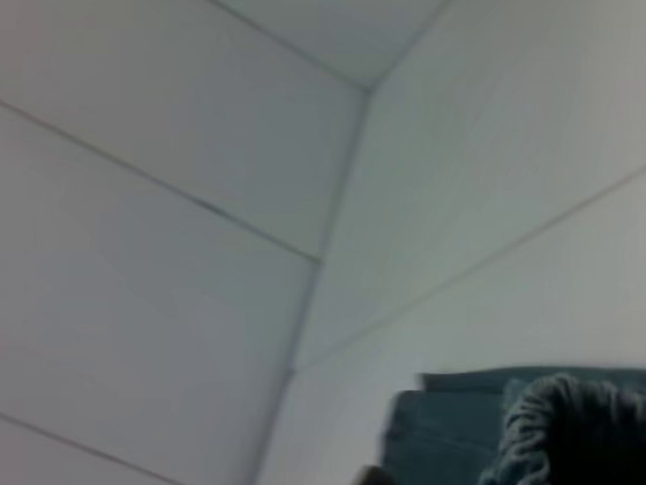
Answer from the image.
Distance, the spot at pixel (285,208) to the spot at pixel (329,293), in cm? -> 16.9 cm
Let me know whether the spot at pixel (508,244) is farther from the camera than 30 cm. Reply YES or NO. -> YES
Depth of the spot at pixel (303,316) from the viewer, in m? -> 1.052 m
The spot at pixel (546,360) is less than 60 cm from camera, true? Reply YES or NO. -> YES
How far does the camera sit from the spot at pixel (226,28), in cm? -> 114.9 cm
